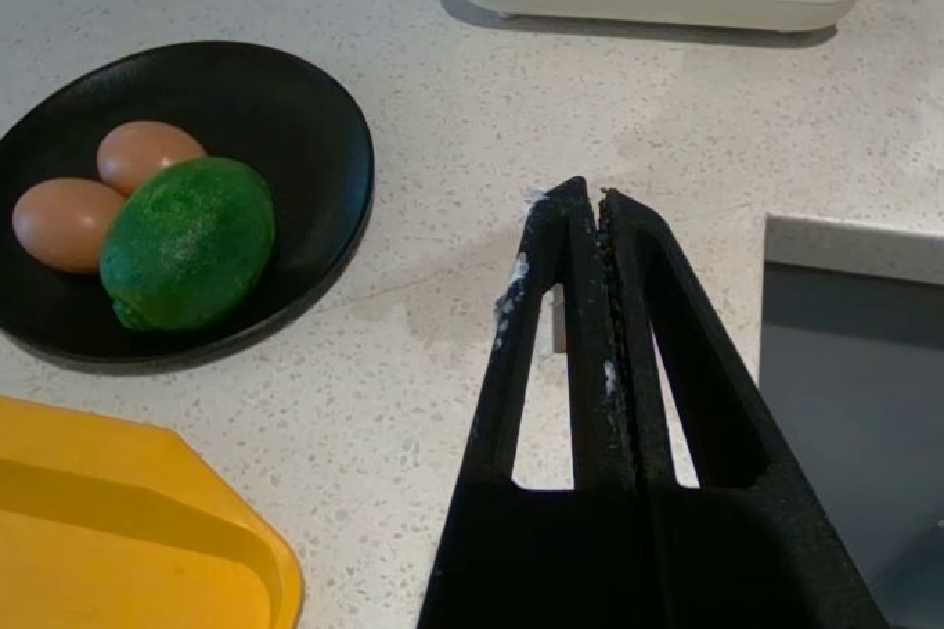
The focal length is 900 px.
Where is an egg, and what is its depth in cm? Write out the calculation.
Pixel: (64, 211)
Edge pixels: (45, 264), (79, 179)
Size in the image = sqrt((79 - 45)^2 + (264 - 179)^2) = 92 px
True size ≈ 4.2 cm
Depth = focal length * true size / size in the image = 900 * 4.2 / 92 = 41.1 cm
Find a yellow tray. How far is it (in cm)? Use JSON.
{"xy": [64, 575], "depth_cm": 35.9}
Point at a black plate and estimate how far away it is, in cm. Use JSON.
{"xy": [262, 107], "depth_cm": 49.7}
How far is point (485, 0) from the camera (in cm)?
51.5
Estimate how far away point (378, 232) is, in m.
0.455
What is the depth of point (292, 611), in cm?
34.3
